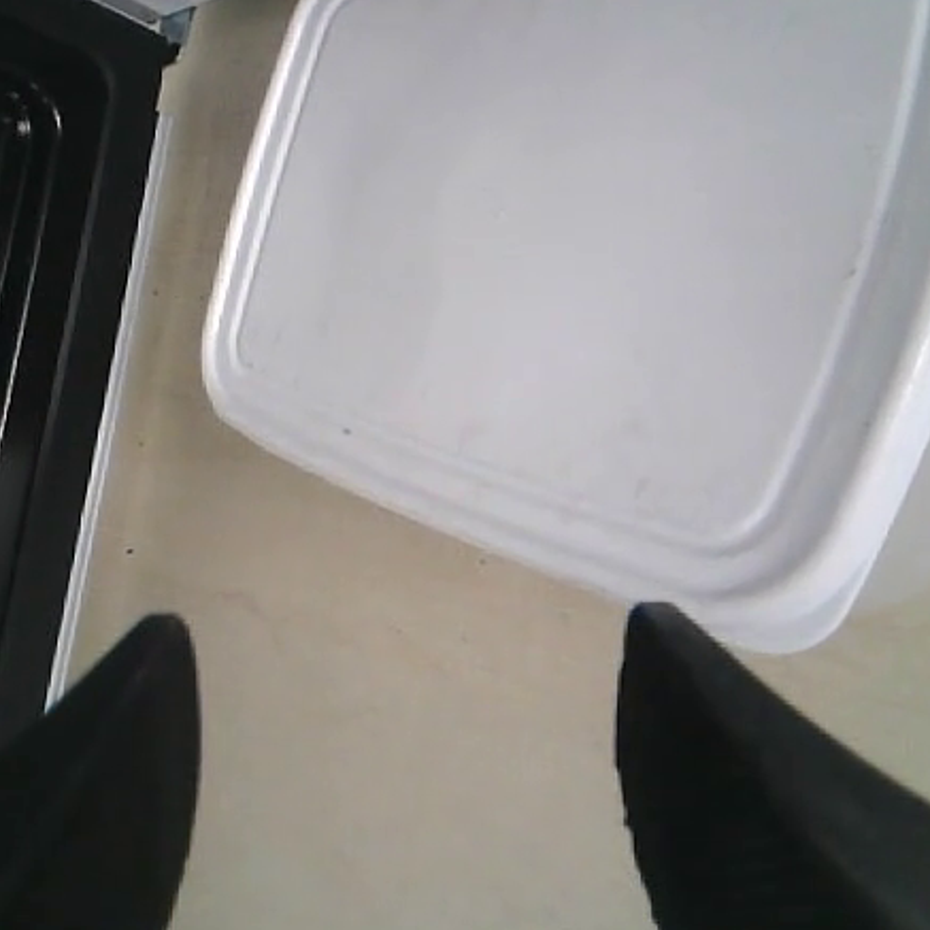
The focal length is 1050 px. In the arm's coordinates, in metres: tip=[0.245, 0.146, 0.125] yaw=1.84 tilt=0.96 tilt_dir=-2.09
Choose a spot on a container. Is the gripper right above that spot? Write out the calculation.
Container: pixel (596, 258)
Where the gripper would land: (859, 697)
Gap right in the picture ≈ -0.022 m
Gap up in the picture ≈ 0.084 m
Picture right, in the arm's axes = (cos(yaw), sin(yaw)) = (cos(1.84), sin(1.84)) = (-0.266, 0.964)
Picture up, in the arm's axes = (-sin(yaw), cos(yaw)) = (-0.964, -0.266)
Move = gap right · picture right + gap up · picture up = -0.022 · (-0.266, 0.964) + 0.084 · (-0.964, -0.266) = (-0.075, -0.044) m
Goal = tip + move = (0.245, 0.146) + (-0.075, -0.044) = (0.170, 0.102) m
Distance to move = √((-0.075)² + (-0.044)²) = 0.087 m
Lined up (within 0.02 m)? 0.087 ≥ 0.02, so no
